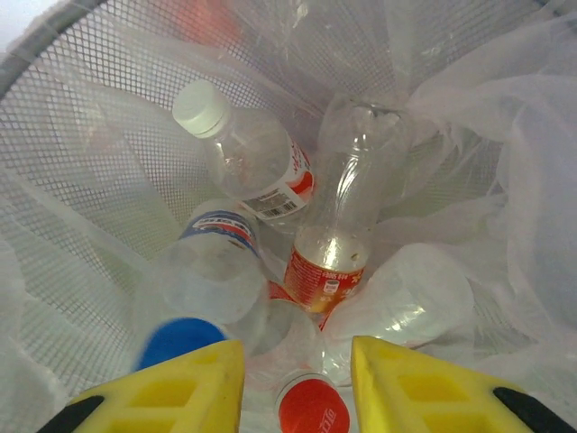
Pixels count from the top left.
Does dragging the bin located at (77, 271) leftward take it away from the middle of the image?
yes
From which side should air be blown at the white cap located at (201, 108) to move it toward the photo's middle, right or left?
left
